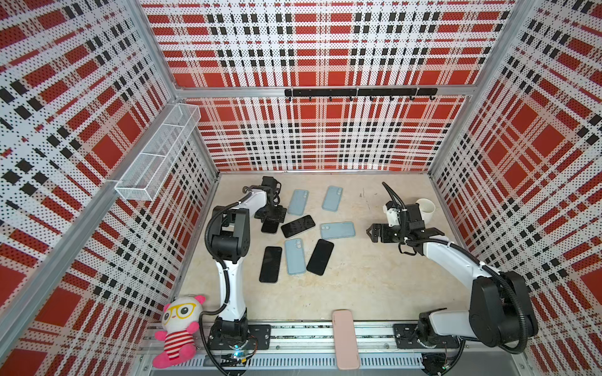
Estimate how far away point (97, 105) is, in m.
0.604
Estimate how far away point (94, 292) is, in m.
0.588
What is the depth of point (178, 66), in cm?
85.4
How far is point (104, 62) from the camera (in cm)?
62.8
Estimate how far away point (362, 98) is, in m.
0.964
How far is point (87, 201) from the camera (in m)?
0.572
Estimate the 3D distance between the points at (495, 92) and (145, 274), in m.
1.388
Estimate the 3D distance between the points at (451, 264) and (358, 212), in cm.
55.7
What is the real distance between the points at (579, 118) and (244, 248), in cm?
91.3
